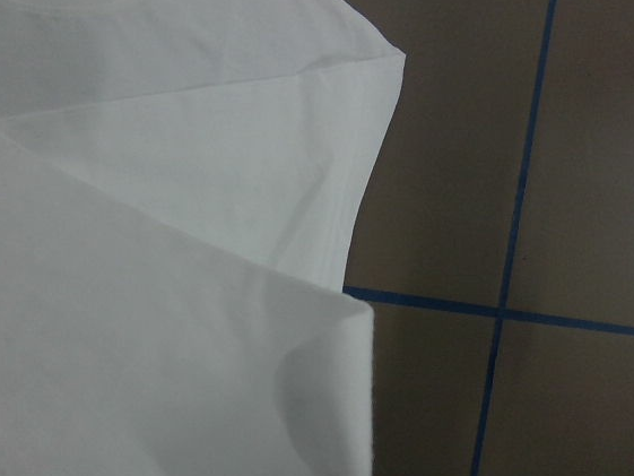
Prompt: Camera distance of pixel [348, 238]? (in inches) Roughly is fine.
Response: 16 in

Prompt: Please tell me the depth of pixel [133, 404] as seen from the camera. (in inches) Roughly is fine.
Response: 12 in

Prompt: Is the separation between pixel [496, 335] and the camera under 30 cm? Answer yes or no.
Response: No

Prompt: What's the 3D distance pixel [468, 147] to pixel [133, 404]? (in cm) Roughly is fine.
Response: 33 cm

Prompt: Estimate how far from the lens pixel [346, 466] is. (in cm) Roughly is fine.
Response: 15 cm

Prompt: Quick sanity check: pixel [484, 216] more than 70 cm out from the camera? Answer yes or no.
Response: No

